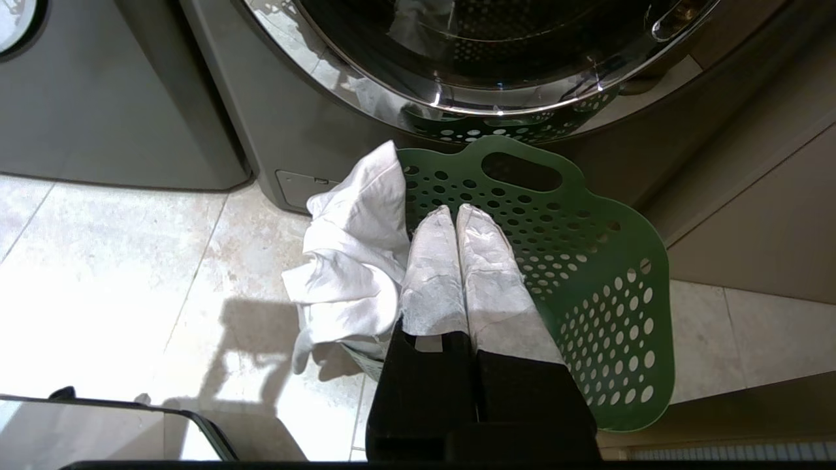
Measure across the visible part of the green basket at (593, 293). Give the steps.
True size ≈ 34.8 cm
Opposite edges: (458, 153), (674, 376)
Apparent size = √((674 − 458)² + (376 − 153)²) = 310 px
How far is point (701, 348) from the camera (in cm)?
81.6
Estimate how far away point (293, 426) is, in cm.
66.6
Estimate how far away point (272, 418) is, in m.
0.669
